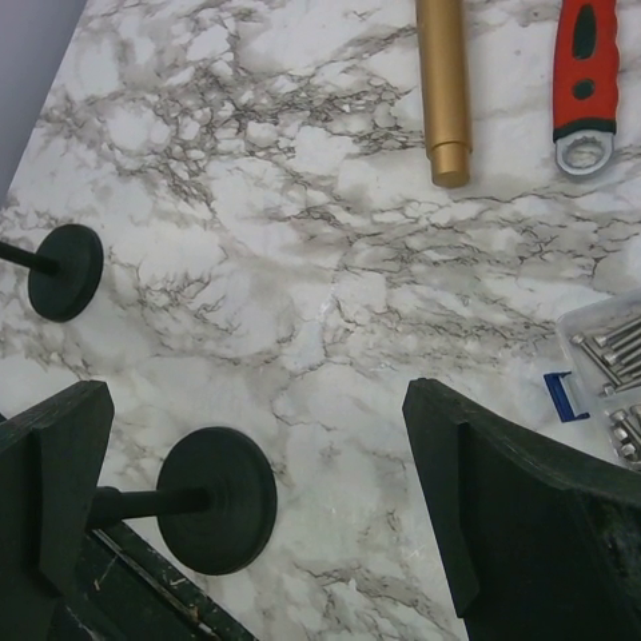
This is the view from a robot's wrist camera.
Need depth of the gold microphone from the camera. Approx. 35.2 cm
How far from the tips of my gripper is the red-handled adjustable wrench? Approx. 32.5 cm
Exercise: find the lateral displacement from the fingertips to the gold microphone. Right 12.1 cm
